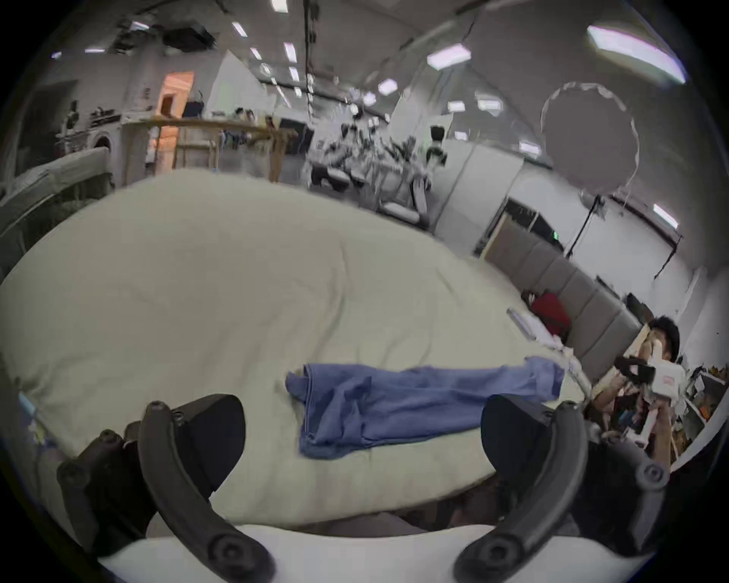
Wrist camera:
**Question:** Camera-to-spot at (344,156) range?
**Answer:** 329.9 centimeters

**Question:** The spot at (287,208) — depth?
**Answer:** 69.5 centimeters

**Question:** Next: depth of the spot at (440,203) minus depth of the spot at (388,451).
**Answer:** 321.2 centimeters

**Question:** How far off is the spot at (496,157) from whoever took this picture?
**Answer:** 239.4 centimeters

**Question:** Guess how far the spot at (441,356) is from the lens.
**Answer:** 38.1 centimeters

